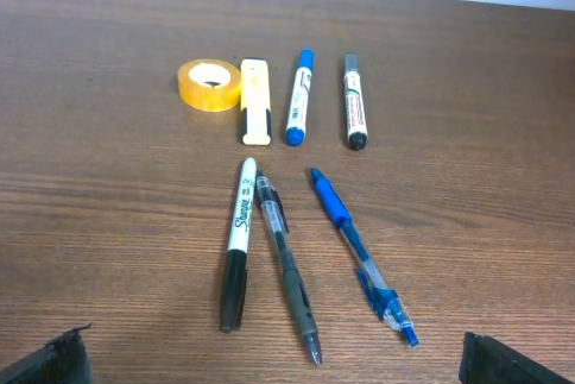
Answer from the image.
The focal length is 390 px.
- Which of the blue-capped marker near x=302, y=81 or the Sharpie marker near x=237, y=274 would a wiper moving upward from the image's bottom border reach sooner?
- the Sharpie marker
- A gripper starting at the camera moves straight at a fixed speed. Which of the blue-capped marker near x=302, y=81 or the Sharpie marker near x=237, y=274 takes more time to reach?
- the blue-capped marker
